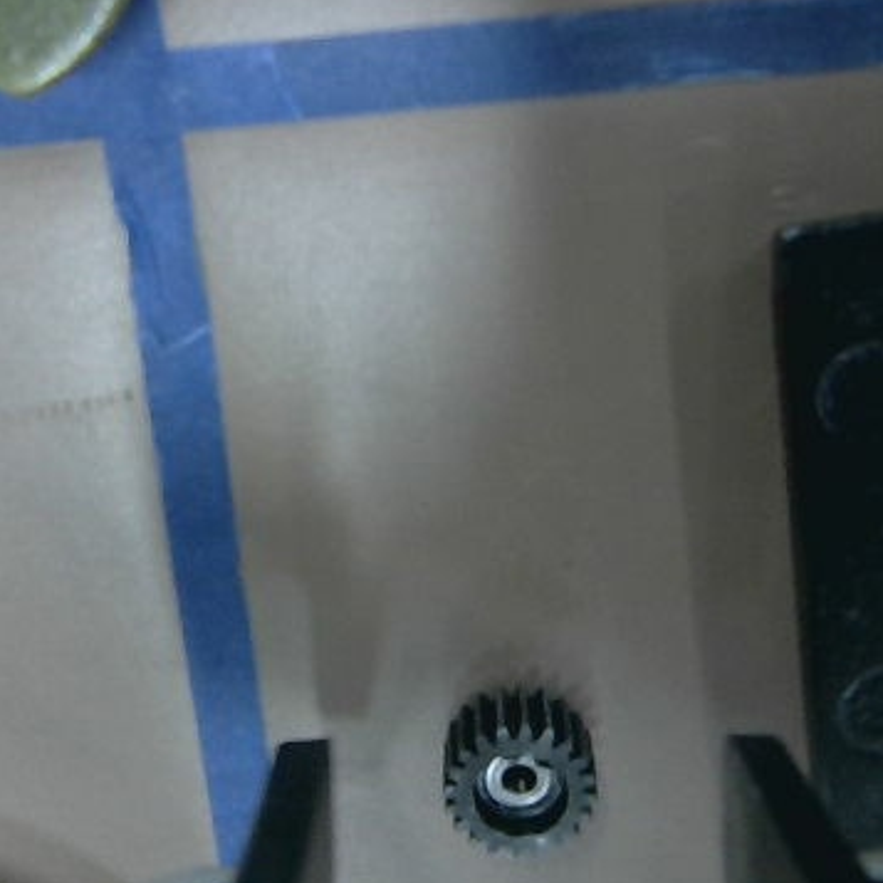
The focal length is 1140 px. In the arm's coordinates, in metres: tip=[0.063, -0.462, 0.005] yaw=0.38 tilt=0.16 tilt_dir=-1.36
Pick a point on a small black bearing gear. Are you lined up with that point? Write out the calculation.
Small black bearing gear: pixel (520, 765)
Going straight down, the gripper lands at: (524, 786)
Gap right in the picture ≈ -0.001 m
Gap up in the picture ≈ 0.004 m
Picture right, in the arm's axes = (cos(yaw), sin(yaw)) = (cos(0.38), sin(0.38)) = (0.929, 0.371)
Picture up, in the arm's axes = (-sin(yaw), cos(yaw)) = (-0.371, 0.929)
Move = gap right × picture right + gap up × picture up = -0.001 × (0.929, 0.371) + 0.004 × (-0.371, 0.929) = (-0.002, 0.003) m
Goal = tip + move = (0.063, -0.462) + (-0.002, 0.003) = (0.061, -0.459) m
Distance to move = √((-0.002)² + 0.003²) = 0.004 m
Lined up (within 0.02 m)? 0.004 < 0.02, so yes
